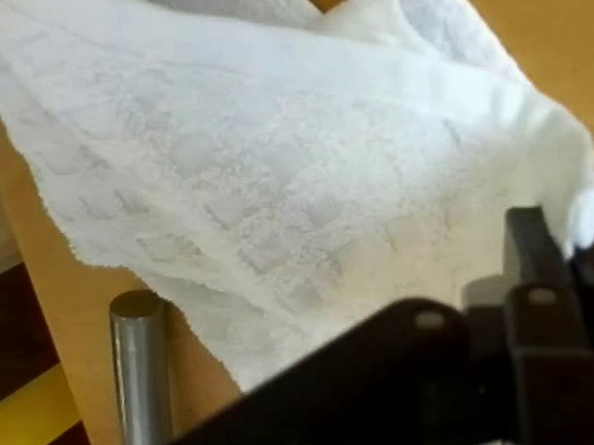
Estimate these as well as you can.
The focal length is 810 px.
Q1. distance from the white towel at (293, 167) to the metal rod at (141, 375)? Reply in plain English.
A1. About 7.5 inches, straight-line.

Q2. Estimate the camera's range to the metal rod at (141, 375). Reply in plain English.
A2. The depth is 14.0 inches.

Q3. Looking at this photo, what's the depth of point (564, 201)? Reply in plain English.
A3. About 6.4 inches from the camera.

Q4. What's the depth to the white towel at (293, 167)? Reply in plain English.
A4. 7.7 inches or so.

